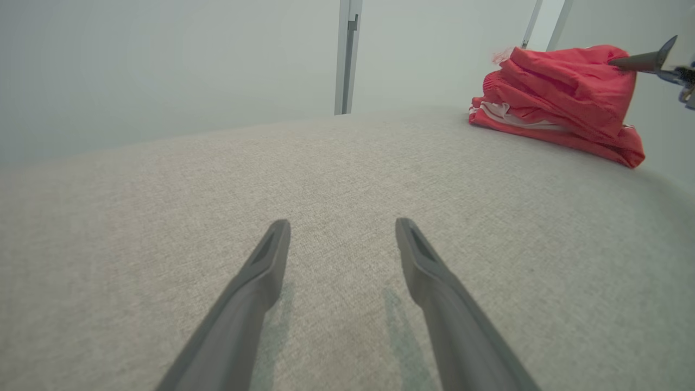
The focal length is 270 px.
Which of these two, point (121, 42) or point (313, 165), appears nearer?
point (313, 165)

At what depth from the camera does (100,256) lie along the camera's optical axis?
12.4 centimetres

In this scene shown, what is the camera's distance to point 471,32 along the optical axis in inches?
36.74

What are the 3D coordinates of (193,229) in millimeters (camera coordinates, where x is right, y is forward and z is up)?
(-84, 145, -11)

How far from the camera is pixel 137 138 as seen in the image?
19.72 inches

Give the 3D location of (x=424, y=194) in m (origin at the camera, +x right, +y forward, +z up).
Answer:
(0.056, 0.196, 0.010)

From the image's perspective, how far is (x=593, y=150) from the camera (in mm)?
327

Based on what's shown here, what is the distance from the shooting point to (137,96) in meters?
0.47

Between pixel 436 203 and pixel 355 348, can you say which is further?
pixel 436 203

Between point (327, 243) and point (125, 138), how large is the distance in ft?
1.82

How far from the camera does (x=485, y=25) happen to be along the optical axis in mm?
961

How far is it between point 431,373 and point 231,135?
0.27m

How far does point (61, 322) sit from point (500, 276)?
7.68 inches

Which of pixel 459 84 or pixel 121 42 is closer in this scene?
pixel 121 42

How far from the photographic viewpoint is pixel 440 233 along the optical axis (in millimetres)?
161

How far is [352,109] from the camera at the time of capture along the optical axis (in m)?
0.78

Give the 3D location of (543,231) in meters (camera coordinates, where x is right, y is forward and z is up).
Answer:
(0.132, 0.177, -0.015)

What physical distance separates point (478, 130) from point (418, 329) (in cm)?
33.0

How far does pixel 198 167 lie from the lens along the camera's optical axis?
0.679 ft

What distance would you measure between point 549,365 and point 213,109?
644mm

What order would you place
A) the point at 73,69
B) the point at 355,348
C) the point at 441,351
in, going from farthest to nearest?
1. the point at 73,69
2. the point at 355,348
3. the point at 441,351

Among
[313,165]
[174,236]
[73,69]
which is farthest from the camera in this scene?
[73,69]

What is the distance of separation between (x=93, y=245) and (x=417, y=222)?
17.5 centimetres
